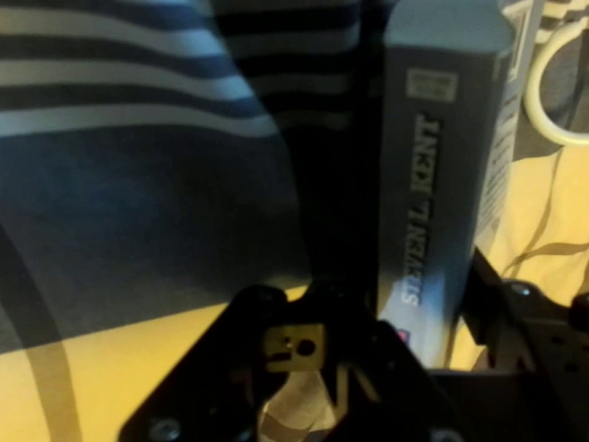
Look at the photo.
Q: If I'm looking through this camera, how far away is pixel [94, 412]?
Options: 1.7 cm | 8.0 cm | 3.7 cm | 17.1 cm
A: 17.1 cm
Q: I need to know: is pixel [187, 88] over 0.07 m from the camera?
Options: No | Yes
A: Yes
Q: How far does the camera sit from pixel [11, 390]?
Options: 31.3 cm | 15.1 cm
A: 15.1 cm
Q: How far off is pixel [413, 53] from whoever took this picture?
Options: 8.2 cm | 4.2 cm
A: 8.2 cm
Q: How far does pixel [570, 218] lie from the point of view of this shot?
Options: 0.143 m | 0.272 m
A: 0.272 m
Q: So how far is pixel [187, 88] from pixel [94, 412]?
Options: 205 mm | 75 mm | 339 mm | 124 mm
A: 124 mm
